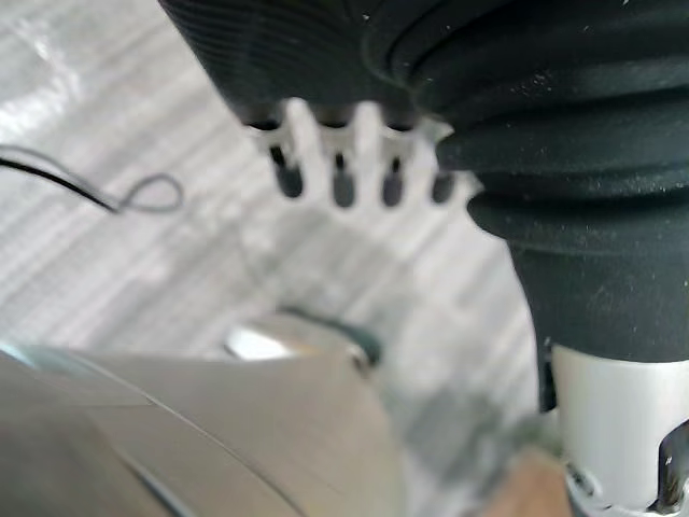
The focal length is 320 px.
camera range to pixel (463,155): 2.6 inches
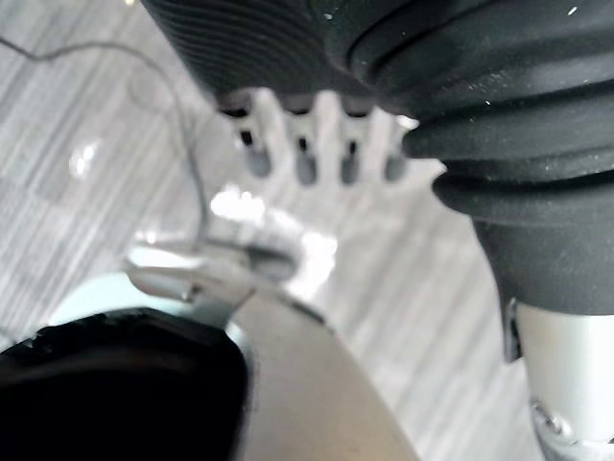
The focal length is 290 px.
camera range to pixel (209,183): 21.6 inches
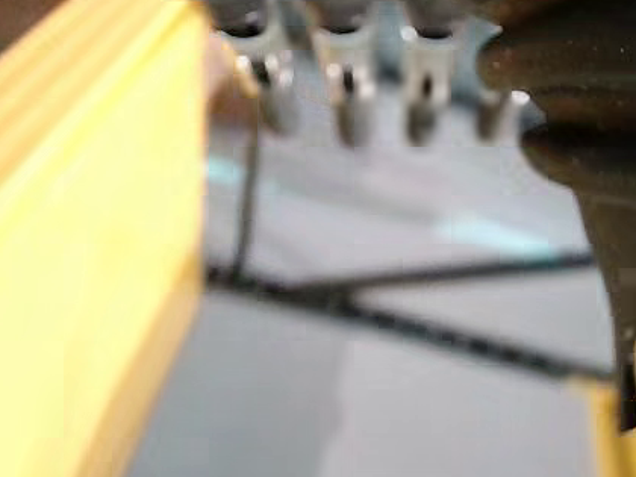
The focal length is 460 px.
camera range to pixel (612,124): 2.7 inches
